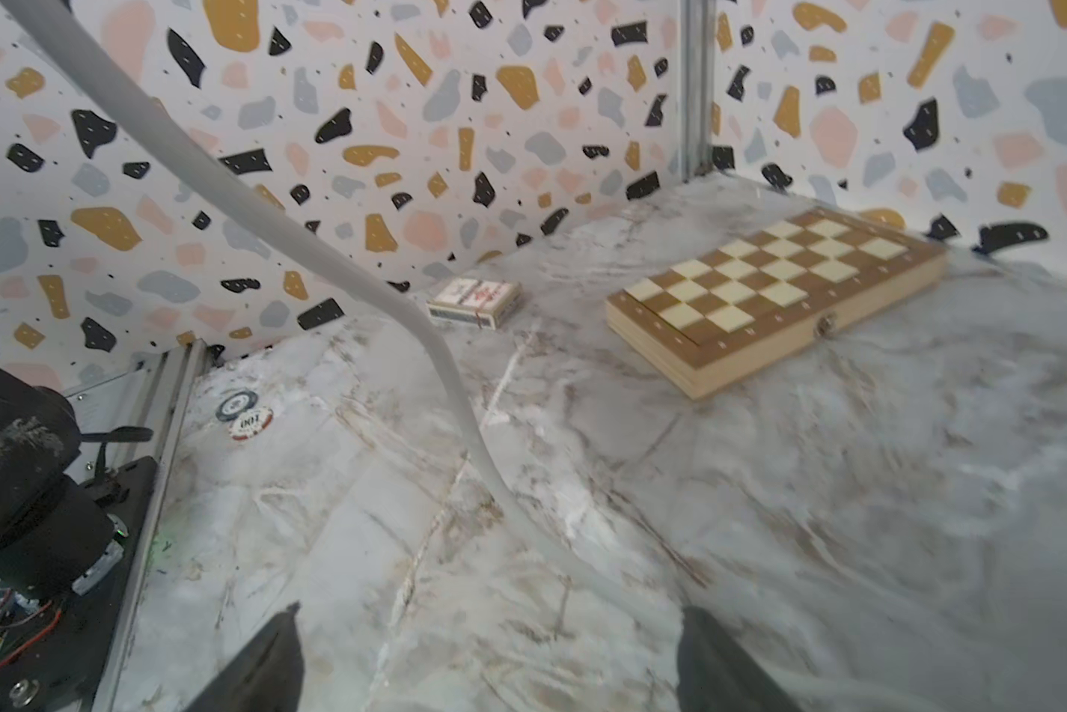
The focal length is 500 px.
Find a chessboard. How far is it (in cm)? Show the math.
Position in the image: (788, 283)
Edges: (641, 353), (895, 230)
Span in the image = √((895 − 641)² + (353 − 230)²) = 282 px
True span ≈ 24.5 cm
Depth = focal length × true span ÷ span in the image = 500 × 24.5 ÷ 282 = 43.4 cm
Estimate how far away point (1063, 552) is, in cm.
24.4
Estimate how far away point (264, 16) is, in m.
0.523
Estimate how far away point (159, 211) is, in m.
0.566
